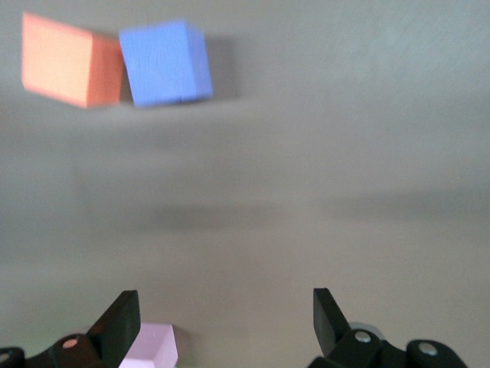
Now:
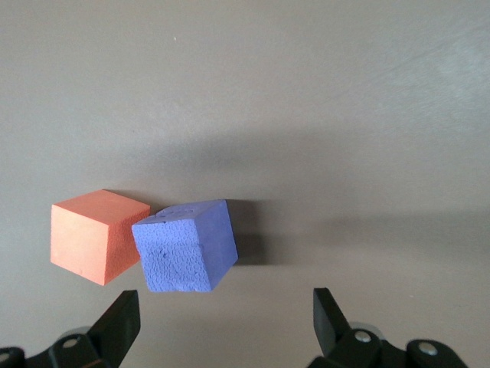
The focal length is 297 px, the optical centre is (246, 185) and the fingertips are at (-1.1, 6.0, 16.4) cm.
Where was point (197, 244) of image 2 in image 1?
[186, 50]
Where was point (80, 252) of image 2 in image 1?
[58, 69]
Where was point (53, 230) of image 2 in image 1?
[24, 45]
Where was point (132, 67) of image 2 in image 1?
out of view
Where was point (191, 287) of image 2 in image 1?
[178, 93]
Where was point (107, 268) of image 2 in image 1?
[89, 89]
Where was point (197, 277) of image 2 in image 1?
[185, 82]
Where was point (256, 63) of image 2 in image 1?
out of view
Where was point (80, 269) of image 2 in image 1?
[57, 89]
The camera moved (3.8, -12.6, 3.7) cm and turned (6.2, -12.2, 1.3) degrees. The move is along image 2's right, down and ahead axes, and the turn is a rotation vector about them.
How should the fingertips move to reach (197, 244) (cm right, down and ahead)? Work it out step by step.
Same point in image 1: (186, 50)
Lens distortion: small
With the camera's turn undone = (186, 50) rotated by (-6.2, 12.2, -1.3) degrees = (249, 90)
Parallax in y = 90 − 244 = -154 px
Pixels from centre = 90 − 185 = -95 px
Depth = (focal length × move down − pixels from centre × move ahead) ÷ parallax = (297 × (-12.6) − (-95) × 3.7) ÷ (-154) = (-3742.2 − (-351.5)) ÷ (-154) = -3390.7 ÷ (-154) = 22.0 cm
Right of the camera = (x − centre x) × depth ÷ focal length = (197 − 246) × 22.0 ÷ 297 = -3.6 cm
Down from the camera = (y − centre y) × depth ÷ focal length = (244 − 185) × 22.0 ÷ 297 = 4.4 cm
Offset = (right, down, depth) − fingertips = (-3.6, 4.4, 22.0) − (-1.1, 6.0, 16.4) = (-2.5, -1.6, 5.6) cm
Between the fingers? no
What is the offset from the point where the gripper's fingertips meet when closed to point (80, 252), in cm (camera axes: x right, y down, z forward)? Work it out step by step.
Same point in image 1: (58, 69)
Lens distortion: small
With the camera's turn undone = (58, 69) rotated by (-6.2, 12.2, -1.3) degrees = (140, 117)
Parallax in y = 117 − 252 = -135 px
Pixels from centre = 117 − 185 = -68 px
Depth = (focal length × move down − pixels from centre × move ahead) ÷ parallax = (297 × (-12.6) − (-68) × 3.7) ÷ (-135) = (-3742.2 − (-251.6)) ÷ (-135) = -3490.6 ÷ (-135) = 25.9 cm
Right of the camera = (x − centre x) × depth ÷ focal length = (80 − 246) × 25.9 ÷ 297 = -14.5 cm
Down from the camera = (y − centre y) × depth ÷ focal length = (252 − 185) × 25.9 ÷ 297 = 5.8 cm
Offset = (right, down, depth) − fingertips = (-14.5, 5.8, 25.9) − (-1.1, 6.0, 16.4) = (-13.4, -0.2, 9.5) cm
Between the fingers? no
